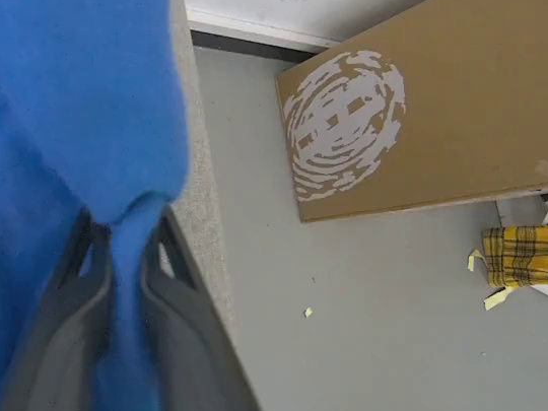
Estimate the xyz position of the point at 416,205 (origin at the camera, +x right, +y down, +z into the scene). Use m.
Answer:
(0.163, -0.003, 0.673)

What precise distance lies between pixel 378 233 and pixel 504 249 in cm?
27.9

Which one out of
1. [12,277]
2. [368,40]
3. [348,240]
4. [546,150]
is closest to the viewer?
[12,277]

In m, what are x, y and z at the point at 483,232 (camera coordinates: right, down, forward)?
(0.375, 0.045, 1.083)

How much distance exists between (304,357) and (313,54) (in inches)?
17.81

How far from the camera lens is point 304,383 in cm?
74.3

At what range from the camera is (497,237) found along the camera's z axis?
3.465 feet

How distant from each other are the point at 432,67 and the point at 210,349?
63.1cm

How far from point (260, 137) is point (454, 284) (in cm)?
45.3

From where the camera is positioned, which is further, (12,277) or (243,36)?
(243,36)

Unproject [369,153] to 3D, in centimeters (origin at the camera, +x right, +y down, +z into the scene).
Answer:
(12.0, -7.0, 71.0)

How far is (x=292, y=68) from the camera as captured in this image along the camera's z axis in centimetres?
77.8

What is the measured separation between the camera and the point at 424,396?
892mm

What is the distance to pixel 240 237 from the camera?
2.335 ft

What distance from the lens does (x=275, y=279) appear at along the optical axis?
744mm

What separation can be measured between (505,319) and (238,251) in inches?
23.66

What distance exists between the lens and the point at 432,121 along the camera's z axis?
650 mm

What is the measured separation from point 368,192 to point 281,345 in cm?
23.6

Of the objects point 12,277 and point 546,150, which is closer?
point 12,277

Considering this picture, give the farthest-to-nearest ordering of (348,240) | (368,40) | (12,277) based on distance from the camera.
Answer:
1. (348,240)
2. (368,40)
3. (12,277)

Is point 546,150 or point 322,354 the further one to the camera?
point 322,354

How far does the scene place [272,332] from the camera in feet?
2.38

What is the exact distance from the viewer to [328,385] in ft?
2.52
